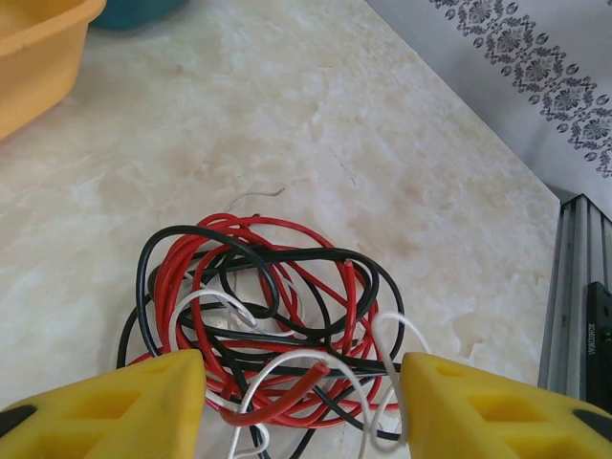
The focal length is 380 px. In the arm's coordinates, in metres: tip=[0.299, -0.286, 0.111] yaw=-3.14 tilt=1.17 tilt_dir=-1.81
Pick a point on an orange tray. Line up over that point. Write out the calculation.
Orange tray: pixel (41, 31)
Where the gripper would land: (220, 413)
Offset right in the image ≈ -0.102 m
Offset up in the image ≈ 0.117 m
Image right, in the arm's axes = (cos(yaw), sin(yaw)) = (cos(-3.14), sin(-3.14)) = (-1.000, -0.002)
Image up, in the arm's axes = (-sin(yaw), cos(yaw)) = (0.002, -1.000)
Move = offset right · image right + offset up · image up = -0.102 · (-1.000, -0.002) + 0.117 · (0.002, -1.000) = (0.102, -0.117) m
Goal = tip + move = (0.299, -0.286) + (0.102, -0.117) = (0.401, -0.403) m
Length of the move = √(0.102² + (-0.117)²) = 0.155 m
Lined up before moving (within 0.02 m)? 0.155 ≥ 0.02, so no
